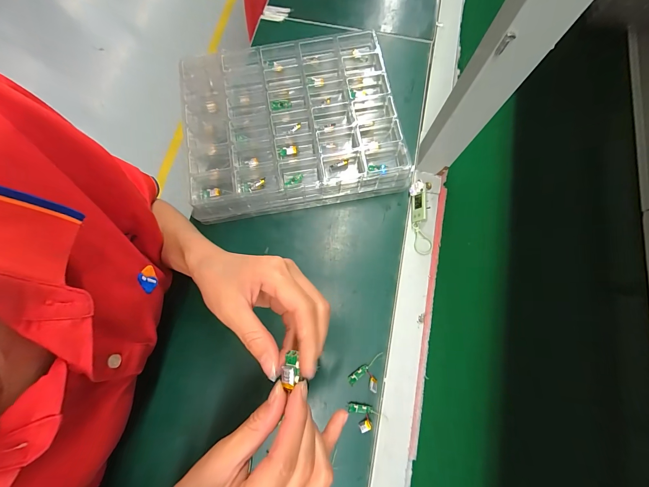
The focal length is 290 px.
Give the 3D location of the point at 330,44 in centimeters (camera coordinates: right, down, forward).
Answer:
(0.9, -30.4, 43.7)

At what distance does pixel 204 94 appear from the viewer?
16.91 inches

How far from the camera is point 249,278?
0.212 meters

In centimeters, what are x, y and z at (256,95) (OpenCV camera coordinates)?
(-10.0, -21.9, 42.4)

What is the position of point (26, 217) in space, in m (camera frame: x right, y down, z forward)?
(-0.189, -0.016, 0.182)

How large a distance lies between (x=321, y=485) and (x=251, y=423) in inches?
2.29

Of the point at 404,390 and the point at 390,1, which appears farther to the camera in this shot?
the point at 390,1

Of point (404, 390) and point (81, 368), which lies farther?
point (404, 390)

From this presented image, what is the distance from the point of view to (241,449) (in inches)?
7.22

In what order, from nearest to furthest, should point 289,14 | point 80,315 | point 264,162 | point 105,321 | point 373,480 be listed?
point 80,315 < point 105,321 < point 373,480 < point 264,162 < point 289,14

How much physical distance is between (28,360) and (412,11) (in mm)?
672

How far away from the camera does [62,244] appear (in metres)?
0.197

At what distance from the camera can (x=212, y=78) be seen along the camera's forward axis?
0.425 m

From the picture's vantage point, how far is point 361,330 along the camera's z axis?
36.6cm

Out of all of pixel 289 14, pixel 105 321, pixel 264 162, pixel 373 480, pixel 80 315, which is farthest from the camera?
pixel 289 14

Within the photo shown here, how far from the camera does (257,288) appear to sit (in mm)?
214

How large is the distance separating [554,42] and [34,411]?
0.446 m

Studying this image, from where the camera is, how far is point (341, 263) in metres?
0.389

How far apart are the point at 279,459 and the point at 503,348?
3.118ft

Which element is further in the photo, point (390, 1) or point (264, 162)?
point (390, 1)

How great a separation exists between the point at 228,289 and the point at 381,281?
225 mm

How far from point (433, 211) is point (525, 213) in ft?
2.041

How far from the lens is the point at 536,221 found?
0.824 m
